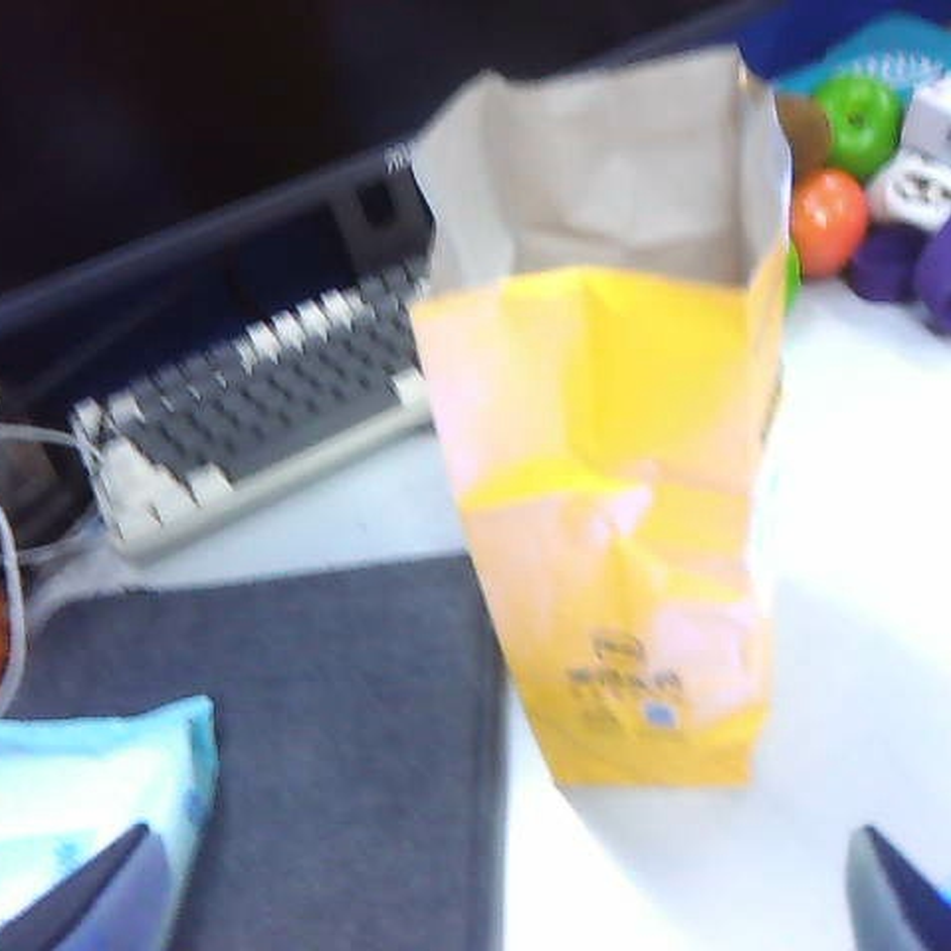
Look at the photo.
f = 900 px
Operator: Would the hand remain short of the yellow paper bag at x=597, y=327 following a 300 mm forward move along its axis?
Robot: No.
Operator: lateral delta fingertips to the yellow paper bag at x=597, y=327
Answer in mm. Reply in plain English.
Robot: Maybe 10 mm right.
